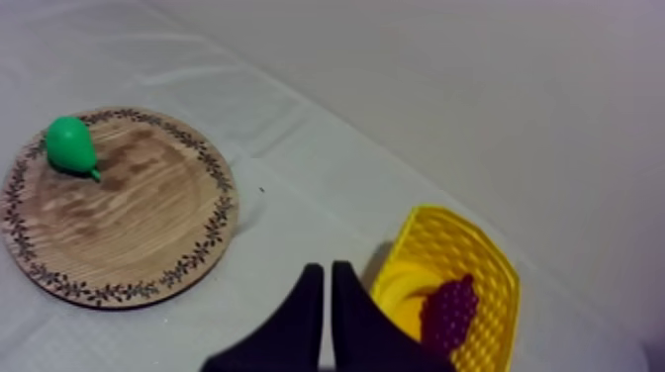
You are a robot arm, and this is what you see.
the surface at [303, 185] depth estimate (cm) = 53.9
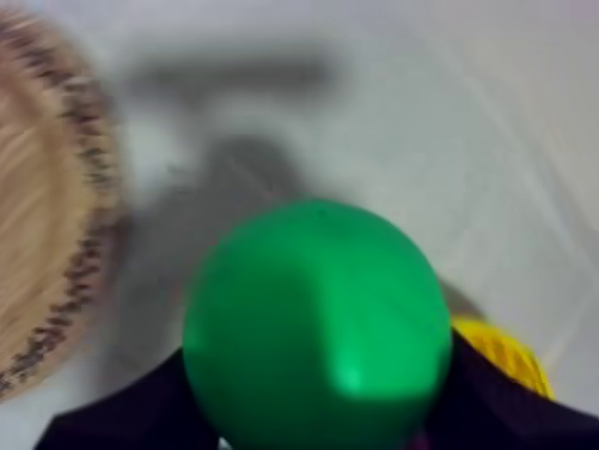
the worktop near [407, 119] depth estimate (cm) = 36.1
